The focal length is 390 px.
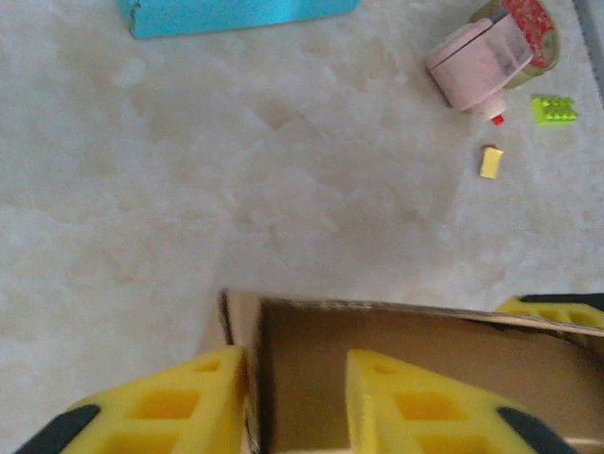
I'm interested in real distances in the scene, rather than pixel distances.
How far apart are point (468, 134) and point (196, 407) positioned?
0.40 meters

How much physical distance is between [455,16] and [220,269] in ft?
1.24

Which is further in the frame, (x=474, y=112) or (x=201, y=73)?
(x=474, y=112)

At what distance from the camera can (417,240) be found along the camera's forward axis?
0.34 metres

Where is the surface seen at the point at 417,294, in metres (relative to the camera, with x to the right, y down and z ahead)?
(0.098, 0.056, 0.326)

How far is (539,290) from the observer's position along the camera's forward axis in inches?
15.65

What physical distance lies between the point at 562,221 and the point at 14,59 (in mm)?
522

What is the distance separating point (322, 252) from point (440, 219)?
5.08 inches

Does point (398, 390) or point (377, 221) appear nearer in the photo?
point (398, 390)

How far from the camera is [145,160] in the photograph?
24.6 centimetres

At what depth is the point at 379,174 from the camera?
330mm

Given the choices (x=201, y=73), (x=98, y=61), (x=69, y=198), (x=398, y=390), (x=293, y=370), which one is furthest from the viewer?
(x=201, y=73)

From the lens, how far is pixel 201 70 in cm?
27.5

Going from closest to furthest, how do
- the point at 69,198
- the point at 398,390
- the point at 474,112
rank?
the point at 398,390
the point at 69,198
the point at 474,112

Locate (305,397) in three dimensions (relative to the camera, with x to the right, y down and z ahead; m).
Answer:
(0.001, 0.045, 0.102)

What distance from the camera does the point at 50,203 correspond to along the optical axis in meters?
0.22

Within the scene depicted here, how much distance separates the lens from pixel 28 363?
0.20m

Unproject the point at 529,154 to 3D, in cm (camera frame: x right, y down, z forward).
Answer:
(25.4, -8.1, 43.2)

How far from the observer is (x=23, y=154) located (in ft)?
0.71

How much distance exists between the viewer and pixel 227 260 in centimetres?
25.8

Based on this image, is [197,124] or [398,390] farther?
[197,124]

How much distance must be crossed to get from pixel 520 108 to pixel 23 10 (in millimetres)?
470

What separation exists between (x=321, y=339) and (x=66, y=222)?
183 mm
